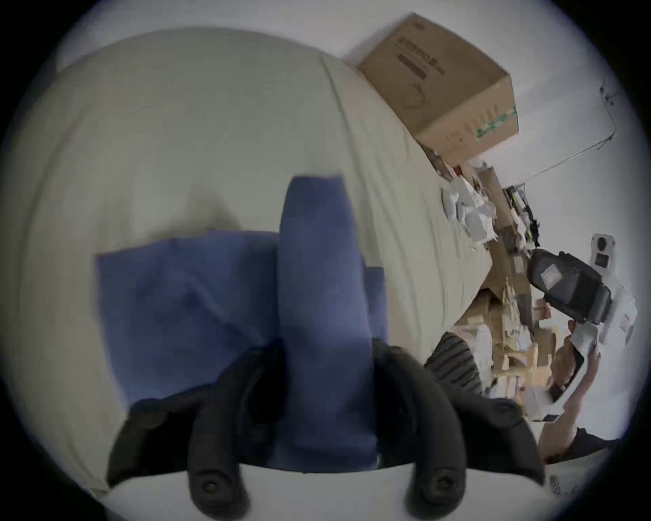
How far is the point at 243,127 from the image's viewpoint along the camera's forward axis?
18.0cm

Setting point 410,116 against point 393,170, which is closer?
point 393,170

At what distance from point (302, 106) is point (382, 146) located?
0.194 m

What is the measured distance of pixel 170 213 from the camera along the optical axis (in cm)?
11.9

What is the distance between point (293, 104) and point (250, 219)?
235 millimetres

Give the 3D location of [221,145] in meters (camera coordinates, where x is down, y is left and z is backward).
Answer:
(-0.122, 0.110, -0.159)

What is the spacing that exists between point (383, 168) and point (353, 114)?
0.529 ft

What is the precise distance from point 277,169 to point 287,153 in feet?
0.104

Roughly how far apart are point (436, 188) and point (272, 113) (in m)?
0.505

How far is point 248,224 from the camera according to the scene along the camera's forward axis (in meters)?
0.156

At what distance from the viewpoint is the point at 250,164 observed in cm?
17.3

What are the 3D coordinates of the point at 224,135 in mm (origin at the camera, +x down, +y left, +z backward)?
(-139, 111, -164)

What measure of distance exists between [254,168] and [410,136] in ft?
2.067

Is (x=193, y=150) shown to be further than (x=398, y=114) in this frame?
No

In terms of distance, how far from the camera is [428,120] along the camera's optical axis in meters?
0.513

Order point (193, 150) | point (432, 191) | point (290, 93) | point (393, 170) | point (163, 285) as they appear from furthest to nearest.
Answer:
point (432, 191)
point (393, 170)
point (290, 93)
point (193, 150)
point (163, 285)

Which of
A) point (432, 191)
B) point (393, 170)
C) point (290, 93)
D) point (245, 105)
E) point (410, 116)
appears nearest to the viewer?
point (245, 105)

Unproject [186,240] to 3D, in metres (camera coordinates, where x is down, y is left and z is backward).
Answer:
(-0.015, 0.102, -0.116)

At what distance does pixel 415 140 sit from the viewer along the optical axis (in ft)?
1.930

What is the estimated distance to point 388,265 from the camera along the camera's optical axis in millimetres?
246

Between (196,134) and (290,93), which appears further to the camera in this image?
(290,93)

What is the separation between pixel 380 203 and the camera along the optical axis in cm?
27.7

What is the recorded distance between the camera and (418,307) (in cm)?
27.0
